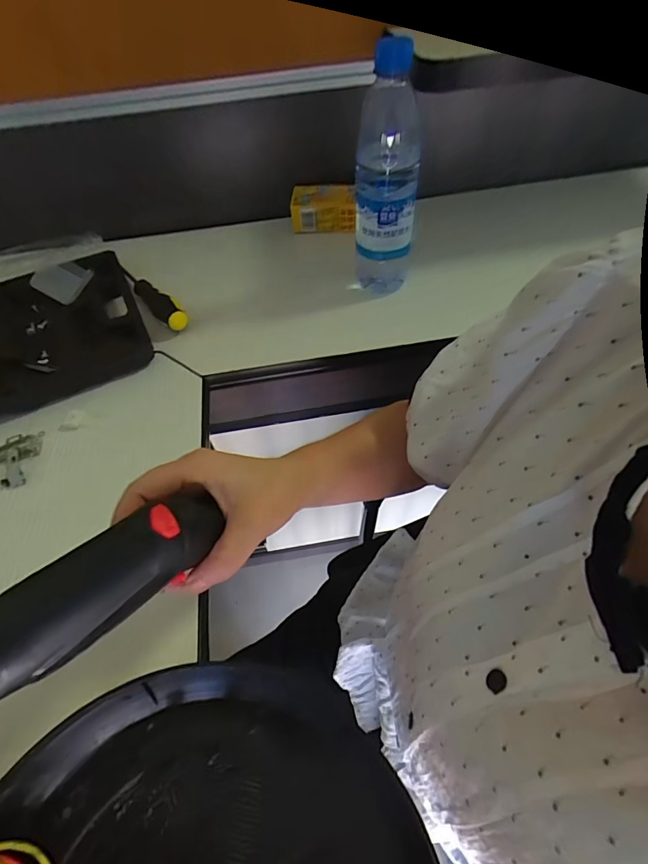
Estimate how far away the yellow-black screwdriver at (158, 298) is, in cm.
49.6
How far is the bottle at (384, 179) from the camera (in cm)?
41.9
